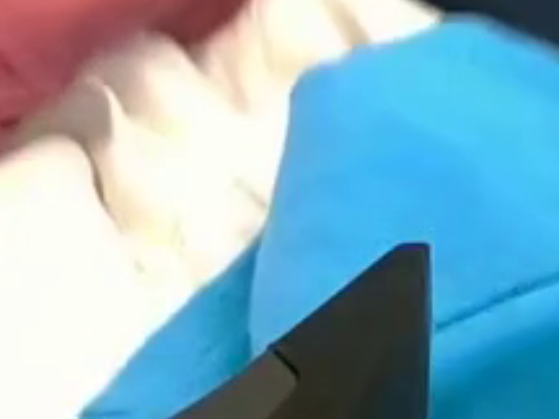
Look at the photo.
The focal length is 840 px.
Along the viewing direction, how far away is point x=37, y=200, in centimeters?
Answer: Roughly 21.6 cm
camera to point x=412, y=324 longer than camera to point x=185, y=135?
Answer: Nope
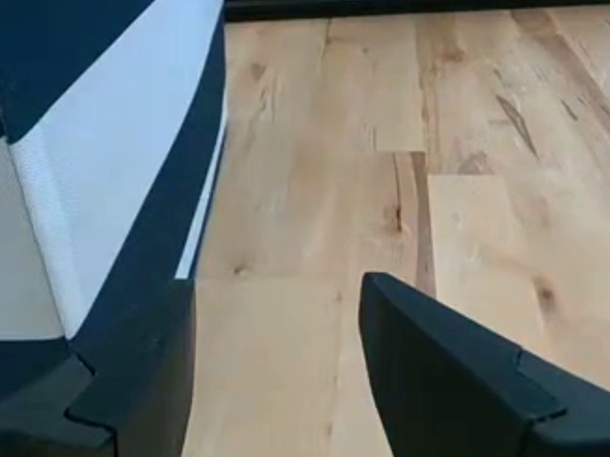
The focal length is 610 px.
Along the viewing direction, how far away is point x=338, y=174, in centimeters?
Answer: Roughly 44.1 cm
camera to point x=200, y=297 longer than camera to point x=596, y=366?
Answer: Yep
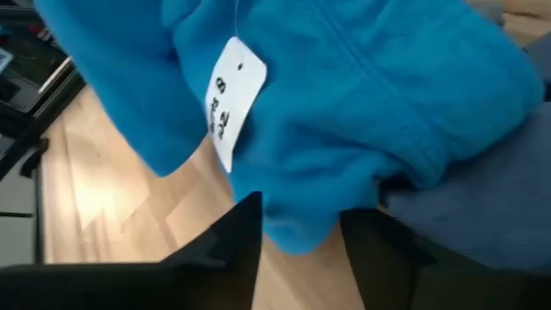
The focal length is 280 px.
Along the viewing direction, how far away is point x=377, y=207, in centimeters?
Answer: Roughly 9.5 cm
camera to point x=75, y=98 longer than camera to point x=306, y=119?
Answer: Yep
